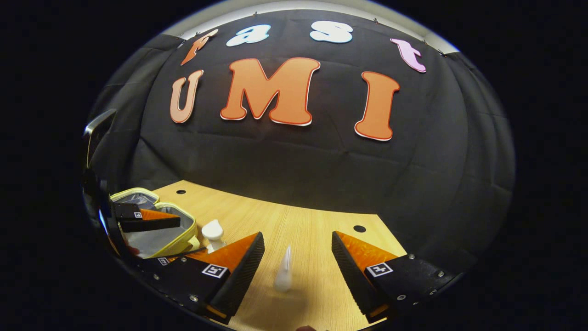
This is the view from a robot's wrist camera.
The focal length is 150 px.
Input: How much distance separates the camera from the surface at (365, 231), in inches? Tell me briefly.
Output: The surface at (365, 231) is at a depth of 19.0in.
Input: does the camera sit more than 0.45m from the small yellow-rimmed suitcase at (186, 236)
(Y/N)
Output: N
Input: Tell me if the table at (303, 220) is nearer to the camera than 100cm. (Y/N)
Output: Y
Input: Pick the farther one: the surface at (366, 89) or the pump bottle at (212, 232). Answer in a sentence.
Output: Of the surface at (366, 89) and the pump bottle at (212, 232), the more distant from the viewpoint is the surface at (366, 89).
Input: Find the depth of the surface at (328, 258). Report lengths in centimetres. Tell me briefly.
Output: Measured from the camera, the surface at (328, 258) is 34.5cm away.
